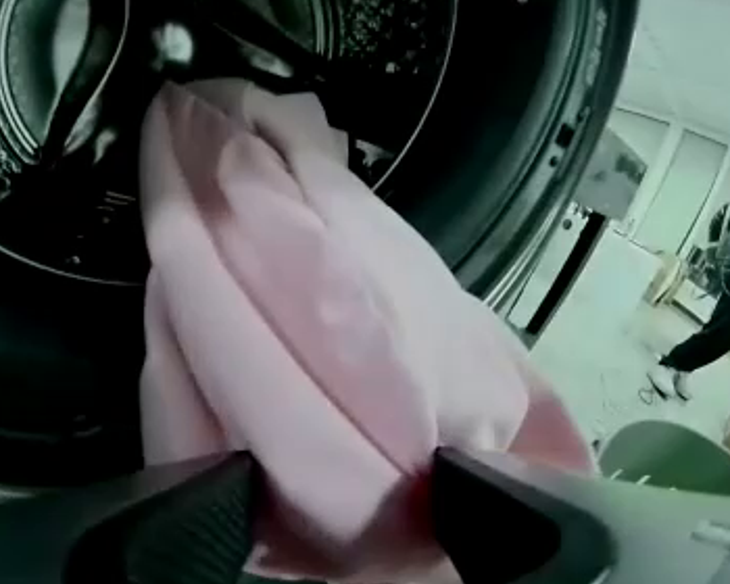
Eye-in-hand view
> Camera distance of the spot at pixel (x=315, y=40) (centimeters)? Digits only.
44.7
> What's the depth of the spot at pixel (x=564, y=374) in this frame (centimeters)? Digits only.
130.8
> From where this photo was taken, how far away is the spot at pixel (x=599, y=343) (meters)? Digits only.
1.706
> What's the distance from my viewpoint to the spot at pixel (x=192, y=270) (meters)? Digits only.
0.105
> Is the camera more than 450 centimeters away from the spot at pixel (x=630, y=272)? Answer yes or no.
No.
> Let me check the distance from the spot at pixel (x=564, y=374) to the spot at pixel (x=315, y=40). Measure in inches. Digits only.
61.0
